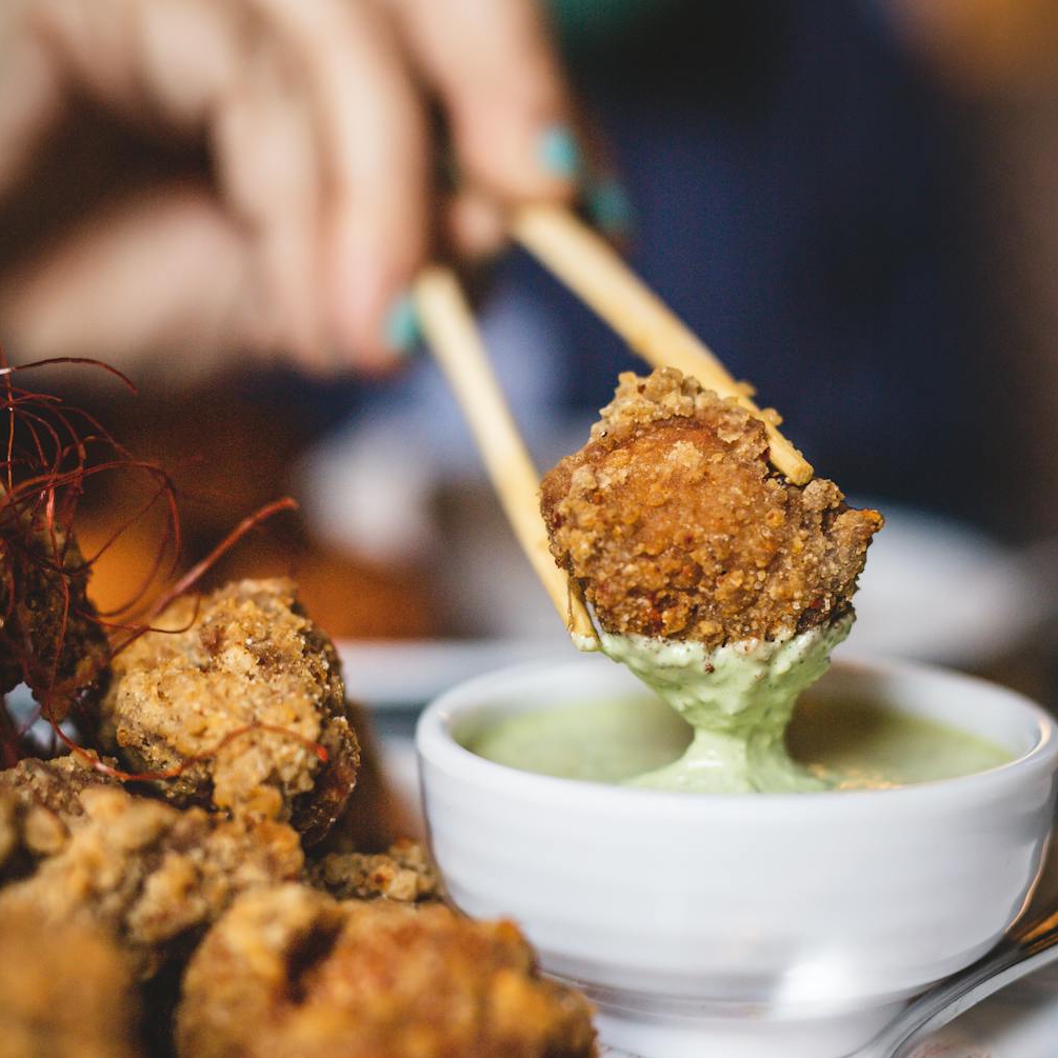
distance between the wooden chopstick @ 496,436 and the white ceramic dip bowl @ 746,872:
10 cm
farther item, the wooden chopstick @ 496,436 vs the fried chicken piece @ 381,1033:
the wooden chopstick
